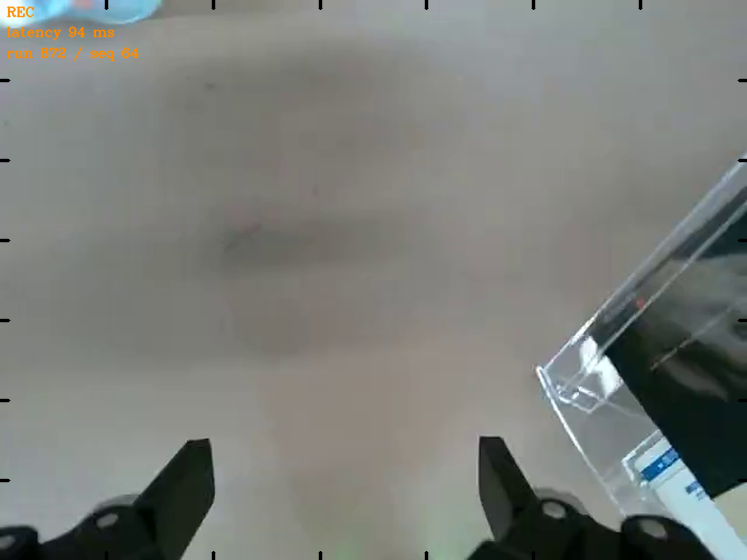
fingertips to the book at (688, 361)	27.8 centimeters
